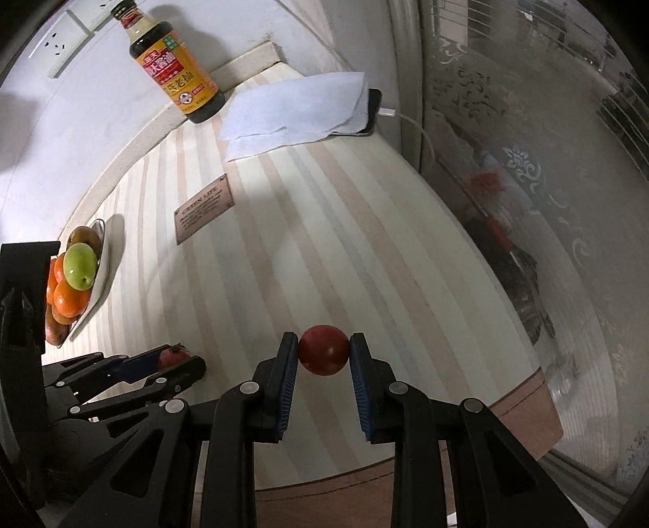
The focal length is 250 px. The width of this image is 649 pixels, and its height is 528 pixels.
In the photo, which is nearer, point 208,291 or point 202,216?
point 208,291

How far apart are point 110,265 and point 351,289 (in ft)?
1.057

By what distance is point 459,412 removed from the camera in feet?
0.208

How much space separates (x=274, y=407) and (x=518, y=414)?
0.504 feet

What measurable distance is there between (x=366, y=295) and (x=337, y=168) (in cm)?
10.6

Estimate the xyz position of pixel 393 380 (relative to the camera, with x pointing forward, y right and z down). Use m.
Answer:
(0.083, 0.025, 0.038)

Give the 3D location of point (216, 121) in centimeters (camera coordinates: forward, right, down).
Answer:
(26.8, -14.2, -20.6)

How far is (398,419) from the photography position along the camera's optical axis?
6.6 centimetres

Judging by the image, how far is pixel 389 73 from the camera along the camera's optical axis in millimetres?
246

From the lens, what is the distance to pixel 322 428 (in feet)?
0.459

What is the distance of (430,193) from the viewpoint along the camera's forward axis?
0.543ft

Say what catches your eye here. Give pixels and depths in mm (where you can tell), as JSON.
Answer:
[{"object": "folded white cloth", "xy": [296, 114], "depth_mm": 203}, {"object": "patterned glass pane", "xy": [548, 203]}, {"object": "soy sauce bottle", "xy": [175, 65]}, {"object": "phone", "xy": [373, 110], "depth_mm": 188}]

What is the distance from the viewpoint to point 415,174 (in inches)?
6.79

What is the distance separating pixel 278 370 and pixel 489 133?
31.1 cm

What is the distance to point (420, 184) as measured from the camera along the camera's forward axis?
0.555ft

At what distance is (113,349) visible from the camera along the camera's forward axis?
0.691 feet

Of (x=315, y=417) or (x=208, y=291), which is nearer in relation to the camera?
(x=315, y=417)

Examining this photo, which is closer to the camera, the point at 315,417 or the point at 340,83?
the point at 315,417
